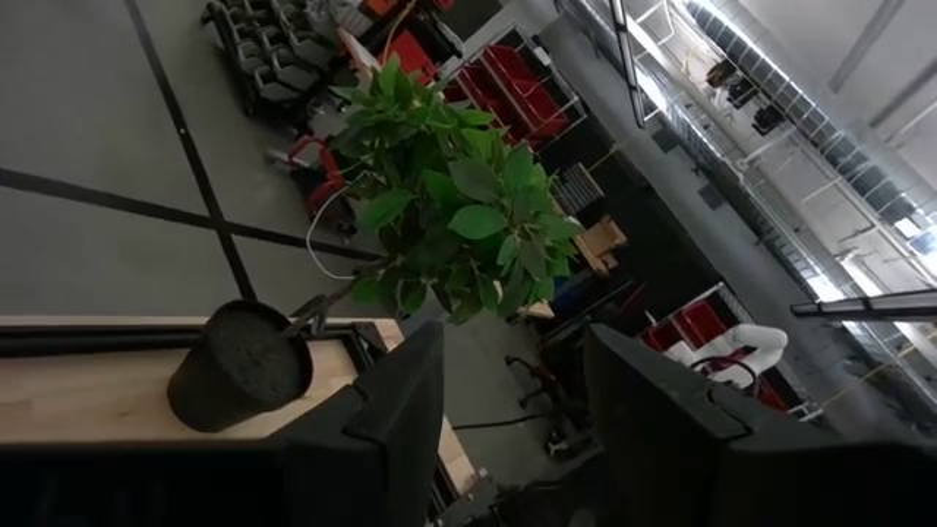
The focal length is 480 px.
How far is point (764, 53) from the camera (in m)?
3.296
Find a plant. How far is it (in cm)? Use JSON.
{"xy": [439, 205], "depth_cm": 34.1}
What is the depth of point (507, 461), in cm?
293.0
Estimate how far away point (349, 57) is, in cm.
289.7
